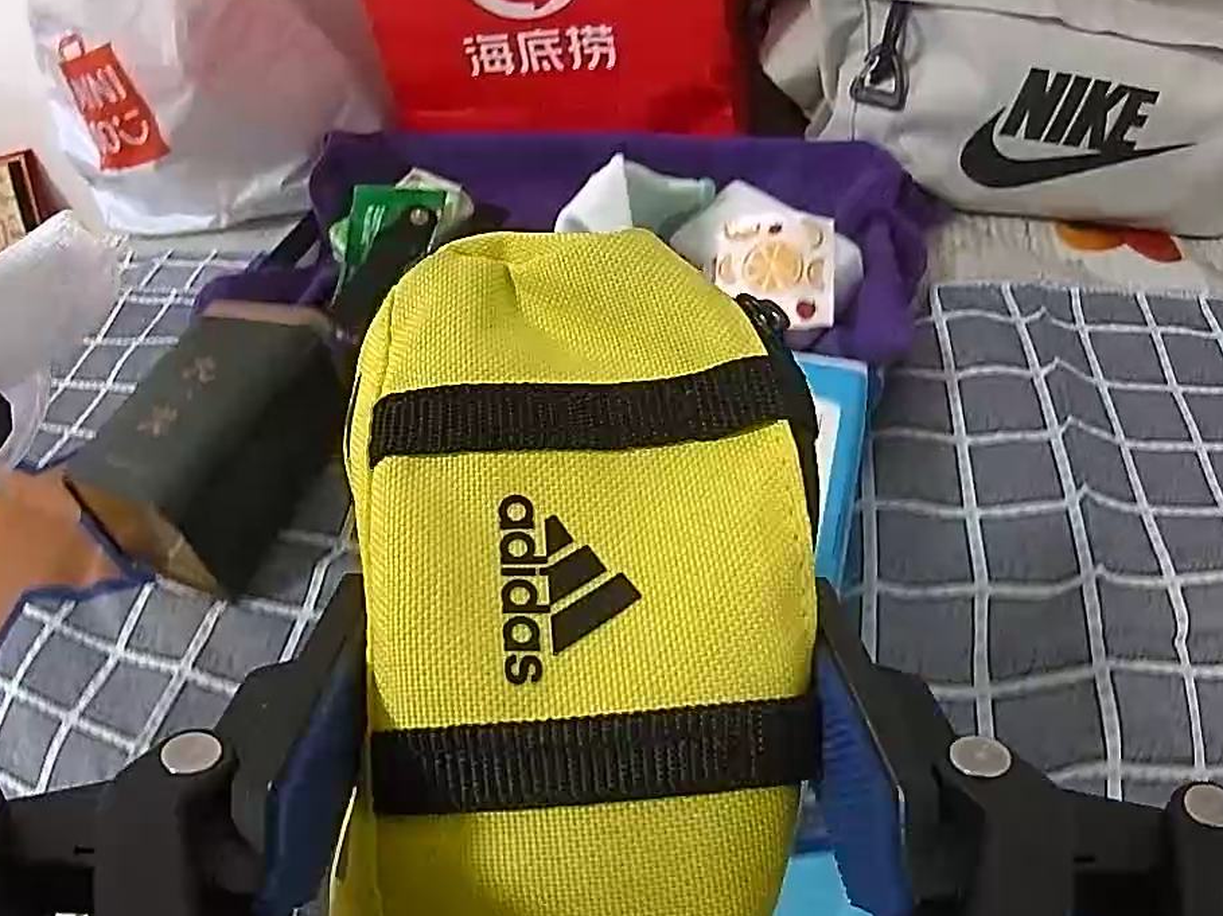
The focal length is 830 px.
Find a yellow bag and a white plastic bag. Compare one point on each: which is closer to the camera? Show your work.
Yellow bag: at (579, 447), depth ~ 10.5 cm
White plastic bag: at (198, 96), depth ~ 45.0 cm
Comparison: 10.5 < 45.0
Closer: yellow bag
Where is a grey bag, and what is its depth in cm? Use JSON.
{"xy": [1042, 59], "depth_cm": 37.3}
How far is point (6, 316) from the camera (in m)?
0.190
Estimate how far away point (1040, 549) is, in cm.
27.5
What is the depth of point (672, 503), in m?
0.101
